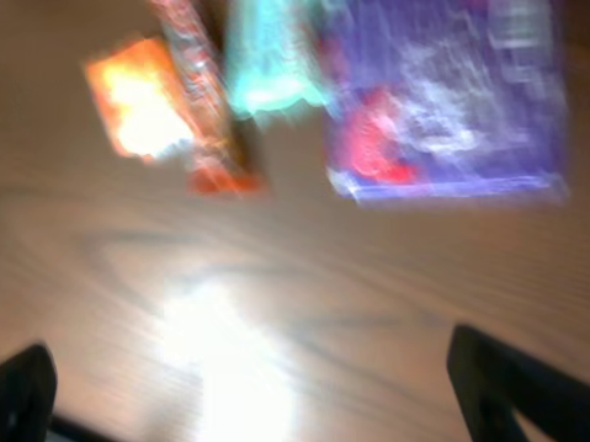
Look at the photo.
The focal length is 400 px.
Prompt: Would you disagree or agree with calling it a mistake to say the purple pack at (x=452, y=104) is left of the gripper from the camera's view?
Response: agree

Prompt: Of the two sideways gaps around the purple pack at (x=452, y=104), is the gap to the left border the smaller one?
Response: no

